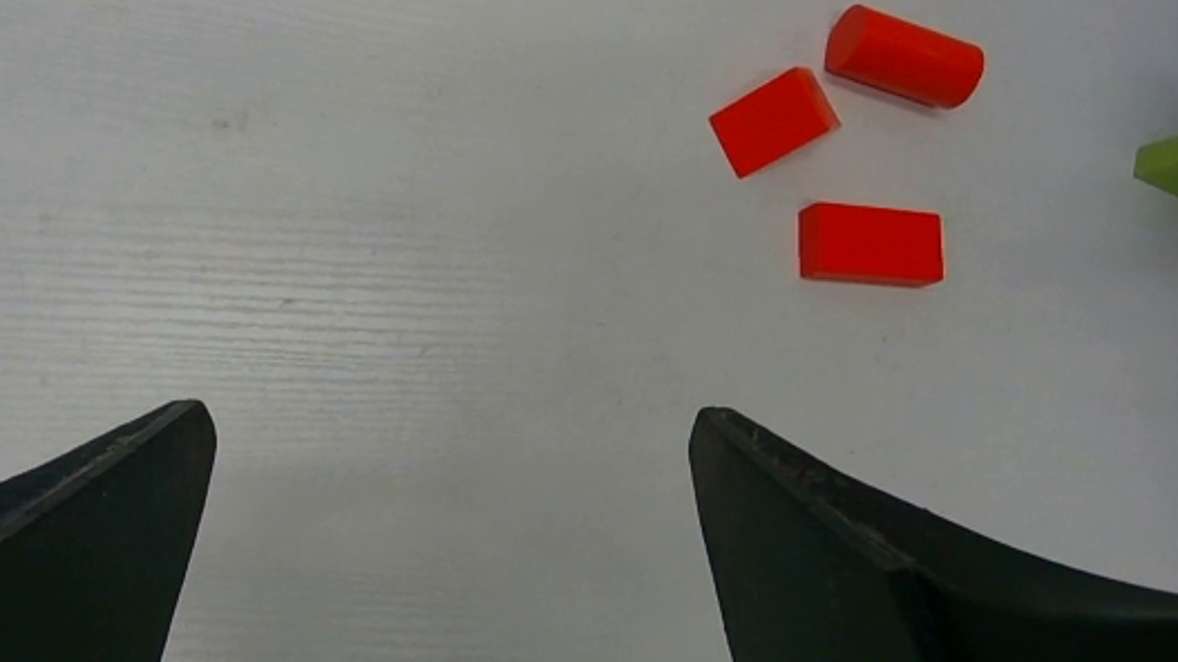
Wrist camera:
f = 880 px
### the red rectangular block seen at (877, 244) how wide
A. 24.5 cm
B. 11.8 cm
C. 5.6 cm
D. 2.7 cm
D

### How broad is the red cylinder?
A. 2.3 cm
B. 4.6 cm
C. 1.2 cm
A

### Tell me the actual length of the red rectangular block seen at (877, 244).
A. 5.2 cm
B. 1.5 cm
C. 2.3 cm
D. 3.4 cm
A

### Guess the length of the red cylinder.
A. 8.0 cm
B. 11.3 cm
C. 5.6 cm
C

